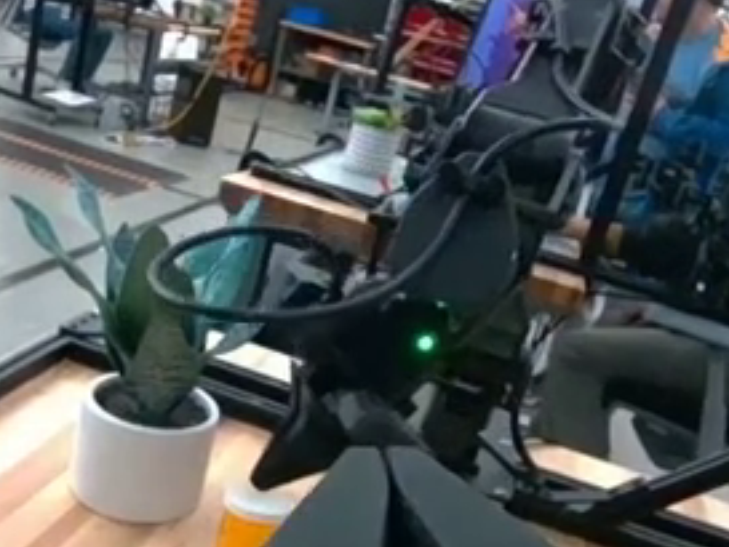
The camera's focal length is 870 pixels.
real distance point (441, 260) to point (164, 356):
200 mm
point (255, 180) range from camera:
1970 mm
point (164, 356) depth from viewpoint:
561 mm
